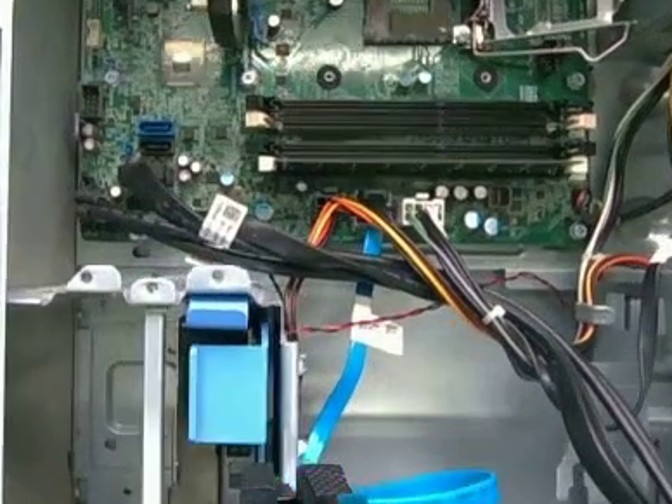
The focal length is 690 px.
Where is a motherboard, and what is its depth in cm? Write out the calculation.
Position in the image: (291, 7)
Edges: (84, 28), (549, 28)
Span in pixels = 549 − 84 = 465 px
True span ≈ 21.8 cm
Distance from the camera = focal length × true span / span in pixels = 690 × 21.8 / 465 = 32.3 cm
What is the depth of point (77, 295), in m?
0.196
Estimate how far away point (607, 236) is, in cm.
31.5
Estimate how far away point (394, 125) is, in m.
0.322
